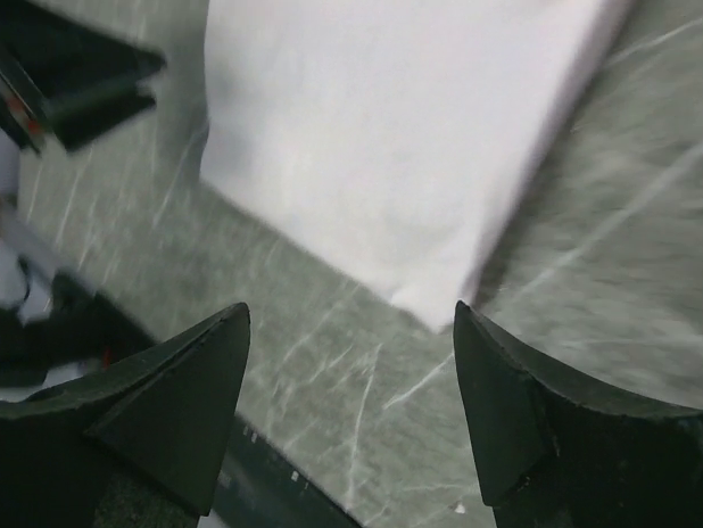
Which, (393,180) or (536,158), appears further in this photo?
(393,180)

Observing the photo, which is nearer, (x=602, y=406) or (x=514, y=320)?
(x=602, y=406)

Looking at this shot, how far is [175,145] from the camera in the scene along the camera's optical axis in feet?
1.37

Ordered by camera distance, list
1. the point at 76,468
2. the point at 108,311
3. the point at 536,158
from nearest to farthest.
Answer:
the point at 76,468 → the point at 536,158 → the point at 108,311

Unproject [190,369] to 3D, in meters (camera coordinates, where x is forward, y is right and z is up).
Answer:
(0.101, -0.036, -0.024)

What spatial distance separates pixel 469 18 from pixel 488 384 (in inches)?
7.66

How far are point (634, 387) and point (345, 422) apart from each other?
20.1 cm

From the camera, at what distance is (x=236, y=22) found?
31.0 centimetres

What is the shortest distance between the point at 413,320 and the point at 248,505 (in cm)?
26.4

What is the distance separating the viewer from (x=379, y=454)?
0.33 meters

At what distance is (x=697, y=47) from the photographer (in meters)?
0.20

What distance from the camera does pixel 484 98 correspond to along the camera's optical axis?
21.8 cm

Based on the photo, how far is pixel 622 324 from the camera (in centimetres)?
22.9

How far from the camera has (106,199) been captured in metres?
0.50

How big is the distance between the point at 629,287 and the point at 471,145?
11.0 centimetres

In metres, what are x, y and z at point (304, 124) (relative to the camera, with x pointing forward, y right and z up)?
(0.290, -0.030, 0.090)

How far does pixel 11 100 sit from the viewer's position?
257 millimetres

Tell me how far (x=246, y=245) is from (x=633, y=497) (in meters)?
0.35

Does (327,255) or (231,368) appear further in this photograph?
(327,255)

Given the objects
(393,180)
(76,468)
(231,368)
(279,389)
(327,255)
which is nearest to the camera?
(76,468)

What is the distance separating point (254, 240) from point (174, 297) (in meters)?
0.13

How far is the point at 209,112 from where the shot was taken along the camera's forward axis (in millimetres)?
353

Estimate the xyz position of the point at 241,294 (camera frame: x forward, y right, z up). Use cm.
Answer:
(39.3, -9.5, -2.6)
